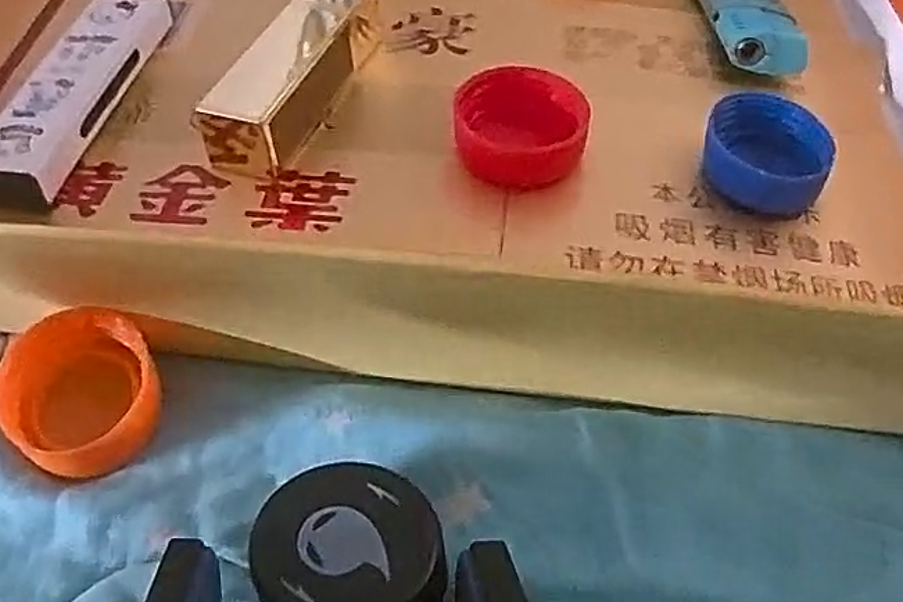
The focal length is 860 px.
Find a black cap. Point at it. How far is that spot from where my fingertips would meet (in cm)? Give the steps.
Where the fingertips would meet: at (351, 577), depth ~ 12.9 cm
Black cap: at (347, 547), depth ~ 12.3 cm
Forward = object depth - fingertip depth = 12.3 - 12.9 = -0.6 cm
Right of the fingertips ~ -0.1 cm
Down from the fingertips ~ -0.6 cm
Distance = sqrt(forward**2 + right**2 + down**2) = sqrt((-0.6)**2 + (-0.1)**2 + (-0.6)**2) = 0.9 cm
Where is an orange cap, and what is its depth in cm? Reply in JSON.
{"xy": [78, 377], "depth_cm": 15.5}
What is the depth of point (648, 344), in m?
0.13
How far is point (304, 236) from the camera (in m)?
0.18
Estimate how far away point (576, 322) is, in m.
0.13
